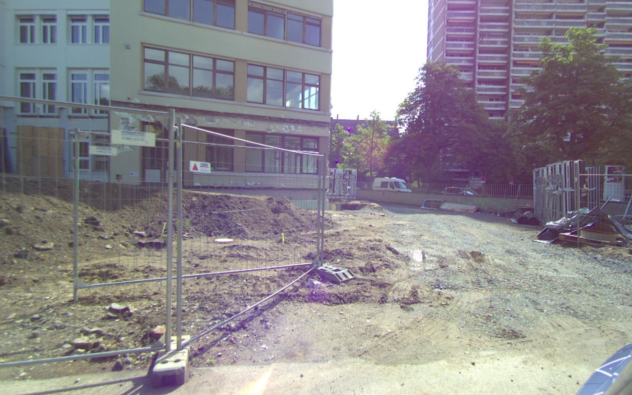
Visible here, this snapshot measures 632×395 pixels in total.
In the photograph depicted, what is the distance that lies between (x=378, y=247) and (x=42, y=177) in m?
9.34

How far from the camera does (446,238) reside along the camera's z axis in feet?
36.4

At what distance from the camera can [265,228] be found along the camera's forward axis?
11015mm

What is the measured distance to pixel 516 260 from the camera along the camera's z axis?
782 cm

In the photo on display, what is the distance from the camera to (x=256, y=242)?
8.90 metres

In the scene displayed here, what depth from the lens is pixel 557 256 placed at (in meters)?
8.42

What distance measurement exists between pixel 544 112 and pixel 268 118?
16868 millimetres

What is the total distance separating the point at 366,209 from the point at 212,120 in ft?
34.5

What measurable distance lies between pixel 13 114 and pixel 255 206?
24.5 m

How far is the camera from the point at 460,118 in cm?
3106

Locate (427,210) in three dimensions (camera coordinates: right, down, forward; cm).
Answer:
(735, 81, 2349)

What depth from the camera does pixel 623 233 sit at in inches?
383

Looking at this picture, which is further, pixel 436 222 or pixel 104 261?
pixel 436 222

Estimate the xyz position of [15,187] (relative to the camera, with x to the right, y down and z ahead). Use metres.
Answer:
(-6.34, -0.20, 7.61)

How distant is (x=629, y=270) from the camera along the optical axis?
23.1 ft

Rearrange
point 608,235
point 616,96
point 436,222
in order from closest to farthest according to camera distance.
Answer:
point 608,235 < point 436,222 < point 616,96

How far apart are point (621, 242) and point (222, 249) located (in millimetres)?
10283

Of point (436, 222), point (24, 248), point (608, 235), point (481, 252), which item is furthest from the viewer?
point (436, 222)

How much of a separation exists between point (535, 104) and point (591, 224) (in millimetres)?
14741

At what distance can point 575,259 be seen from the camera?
8182mm

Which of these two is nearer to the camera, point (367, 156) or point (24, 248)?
point (24, 248)

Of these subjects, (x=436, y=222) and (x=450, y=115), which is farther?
(x=450, y=115)

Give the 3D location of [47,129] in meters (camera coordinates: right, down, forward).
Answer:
(-18.87, -4.63, 25.29)
